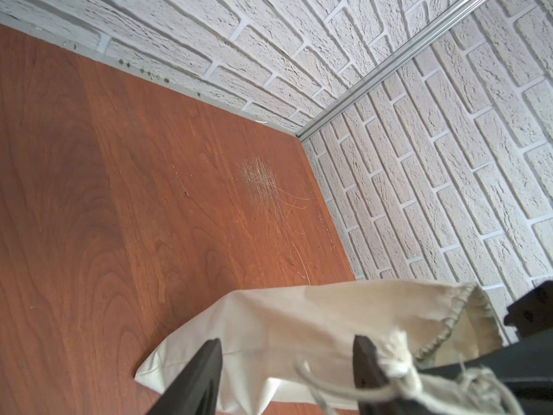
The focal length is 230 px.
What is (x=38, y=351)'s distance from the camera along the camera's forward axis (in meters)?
0.209

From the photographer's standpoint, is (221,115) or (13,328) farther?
(221,115)

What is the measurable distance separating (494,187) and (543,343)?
60.2cm

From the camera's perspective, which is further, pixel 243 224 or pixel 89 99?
pixel 243 224

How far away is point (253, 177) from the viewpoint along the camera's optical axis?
529 mm

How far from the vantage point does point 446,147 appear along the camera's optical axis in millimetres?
588

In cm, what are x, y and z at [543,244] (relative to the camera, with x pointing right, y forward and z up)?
(58.9, 47.8, -7.6)

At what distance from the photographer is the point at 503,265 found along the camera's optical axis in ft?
1.706

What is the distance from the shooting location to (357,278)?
2.458 feet

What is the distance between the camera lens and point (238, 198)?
469 mm

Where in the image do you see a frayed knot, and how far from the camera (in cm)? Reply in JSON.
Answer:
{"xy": [398, 354], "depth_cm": 7.2}

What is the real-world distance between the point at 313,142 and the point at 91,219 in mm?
698

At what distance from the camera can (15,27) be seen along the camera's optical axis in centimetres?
31.2

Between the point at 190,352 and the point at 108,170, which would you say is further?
the point at 108,170

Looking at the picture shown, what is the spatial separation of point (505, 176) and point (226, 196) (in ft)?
2.088

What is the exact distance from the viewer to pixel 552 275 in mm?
469

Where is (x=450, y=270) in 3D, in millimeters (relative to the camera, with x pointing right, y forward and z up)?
(460, 585, -156)

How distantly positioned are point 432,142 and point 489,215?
0.720 ft
